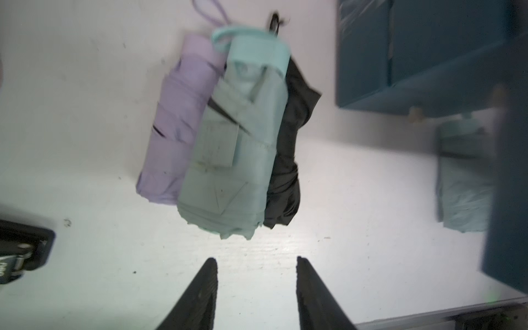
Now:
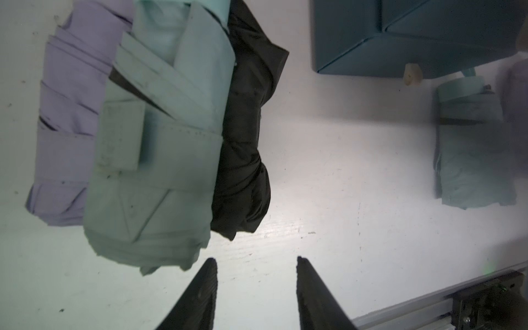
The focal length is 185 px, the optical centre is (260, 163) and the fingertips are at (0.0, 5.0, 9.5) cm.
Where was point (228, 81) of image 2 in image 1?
[282, 114]
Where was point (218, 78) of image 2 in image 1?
[277, 112]
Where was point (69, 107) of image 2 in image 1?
[175, 122]
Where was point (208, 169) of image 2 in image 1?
[267, 172]
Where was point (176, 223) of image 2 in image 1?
[246, 205]
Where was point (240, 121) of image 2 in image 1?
[285, 140]
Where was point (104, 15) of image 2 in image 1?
[201, 64]
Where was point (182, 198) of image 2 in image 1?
[252, 189]
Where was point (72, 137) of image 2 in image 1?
[174, 142]
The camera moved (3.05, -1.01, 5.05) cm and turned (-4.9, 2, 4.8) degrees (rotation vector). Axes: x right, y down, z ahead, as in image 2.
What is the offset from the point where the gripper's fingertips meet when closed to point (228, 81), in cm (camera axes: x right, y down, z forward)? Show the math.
Match in image 1: (282, 114)
Lens distortion: small
With the camera's turn undone = (282, 114) rotated by (4.9, -2, -4.8) degrees = (271, 95)
Parallax in x = 271 - 228 = 43 px
Pixels from centre = 271 - 260 = 11 px
Depth = (focal length * move right - pixels from centre * move ahead) / parallax = (185 * 3.05 - 11 * 5.05) / 43 = (564.25 - 55.55) / 43 = 508.7 / 43 = 11.8 cm
Right of the camera ≈ -2.0 cm
Down from the camera ≈ -4.9 cm
Offset = (right, down, depth) - fingertips = (-2.0, -4.9, 11.8) - (0.0, 5.0, 9.5) = (-2.0, -9.9, 2.3) cm
Between the fingers? no
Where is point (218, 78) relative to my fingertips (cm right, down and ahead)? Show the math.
Match in image 1: (277, 112)
Lens distortion: small
With the camera's turn undone = (277, 112) rotated by (4.9, -2, -4.8) degrees = (266, 94)
Parallax in x = 266 - 218 = 48 px
Pixels from centre = 266 - 260 = 6 px
Depth = (focal length * move right - pixels from centre * move ahead) / parallax = (185 * 3.05 - 6 * 5.05) / 48 = (564.25 - 30.3) / 48 = 533.95 / 48 = 11.1 cm
Right of the camera ≈ -2.5 cm
Down from the camera ≈ -4.8 cm
Offset = (right, down, depth) - fingertips = (-2.5, -4.8, 11.1) - (0.0, 5.0, 9.5) = (-2.5, -9.8, 1.6) cm
Between the fingers? no
